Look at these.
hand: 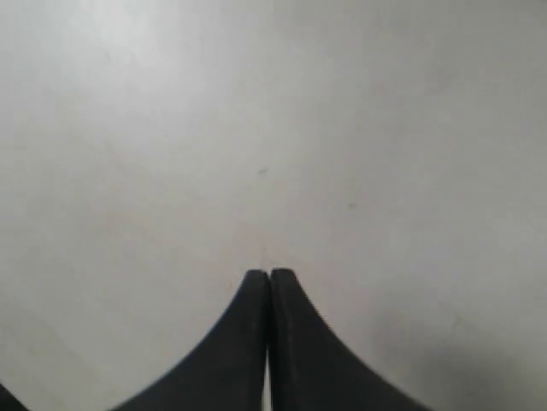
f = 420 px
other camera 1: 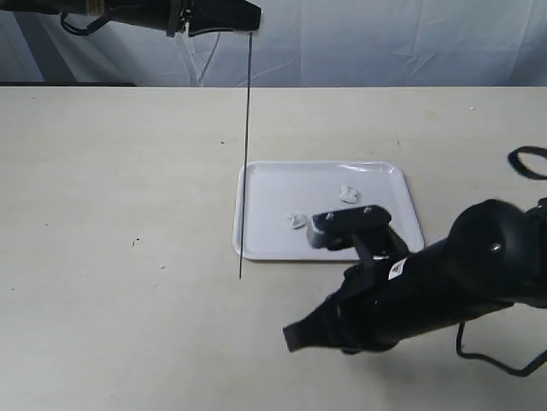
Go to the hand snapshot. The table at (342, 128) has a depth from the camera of 6.6 inches.
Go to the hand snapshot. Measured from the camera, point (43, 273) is 8.6 inches away.
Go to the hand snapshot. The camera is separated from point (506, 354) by 5.9 inches.
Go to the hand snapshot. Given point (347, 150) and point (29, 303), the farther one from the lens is point (29, 303).
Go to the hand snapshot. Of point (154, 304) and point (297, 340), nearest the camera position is point (297, 340).
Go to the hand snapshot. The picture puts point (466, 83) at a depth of 6.0 inches.
